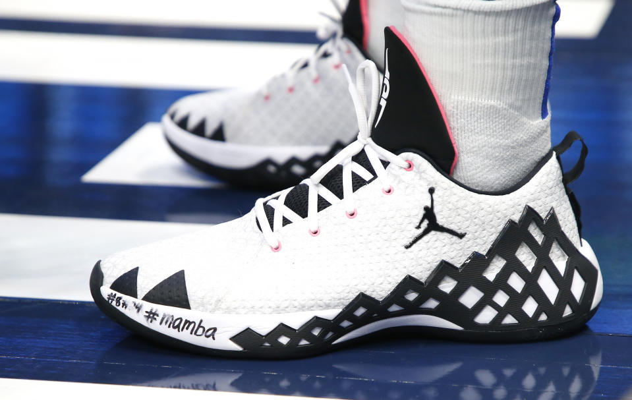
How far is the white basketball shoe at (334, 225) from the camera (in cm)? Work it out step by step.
Edges: (89, 292), (595, 254)
Physical size across the view ≈ 31.0 cm
Apparent size = sqrt((595 - 89)^2 + (292 - 254)^2) = 507 px
Focal length ≈ 2780 px
Distance from the camera = focal length * physical size / apparent size = 2780 * 31.0 / 507 = 170.0 cm
